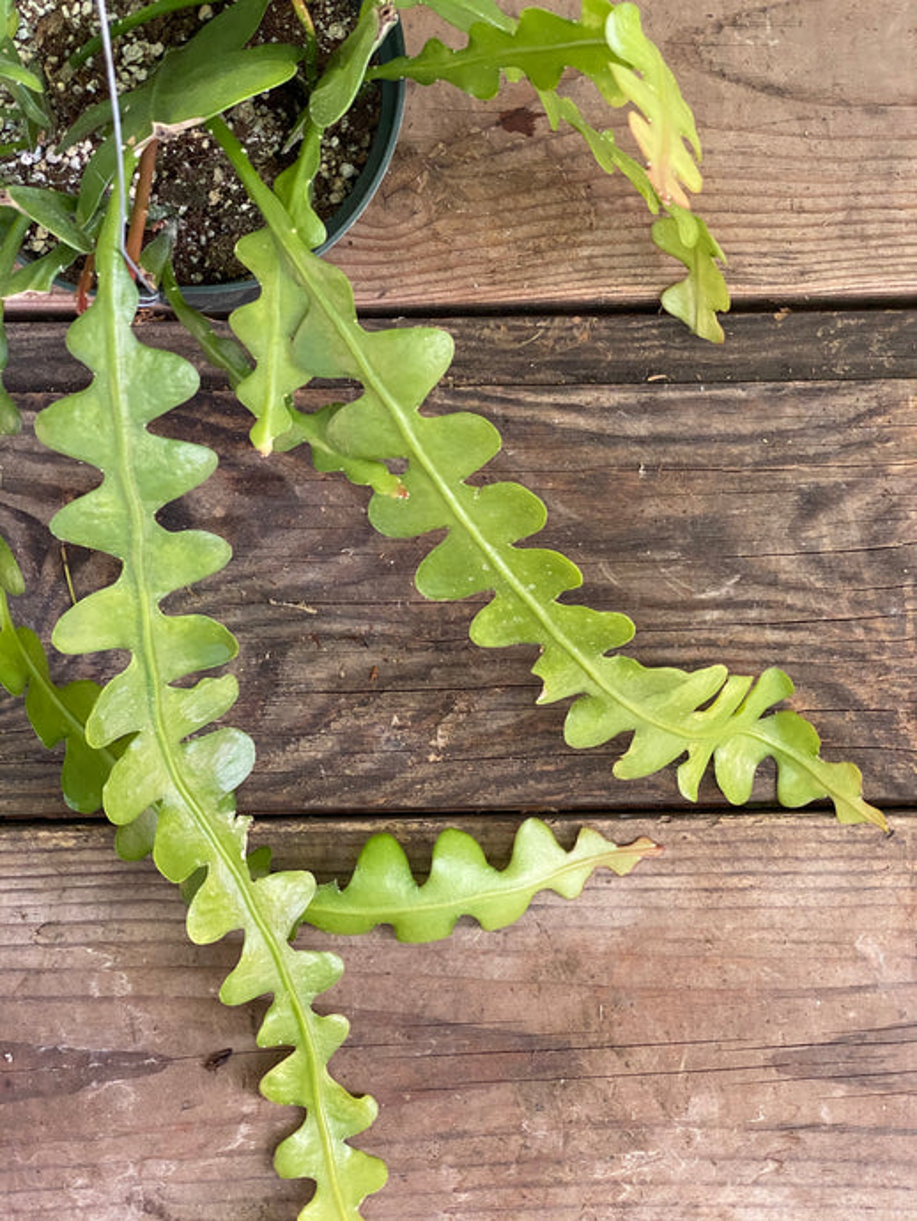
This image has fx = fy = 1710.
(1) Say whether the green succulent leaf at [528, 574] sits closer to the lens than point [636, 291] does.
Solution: yes
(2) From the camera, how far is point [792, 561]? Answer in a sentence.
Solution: The z-distance from the camera to point [792, 561] is 54.8 cm.
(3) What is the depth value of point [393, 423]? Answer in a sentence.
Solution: Relative to the camera, point [393, 423] sits at a depth of 44.7 cm.
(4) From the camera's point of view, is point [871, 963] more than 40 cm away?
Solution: yes
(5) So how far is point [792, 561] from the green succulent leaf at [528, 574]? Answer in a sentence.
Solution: Measured in 3D, the distance from point [792, 561] to the green succulent leaf at [528, 574] is 12.2 cm.
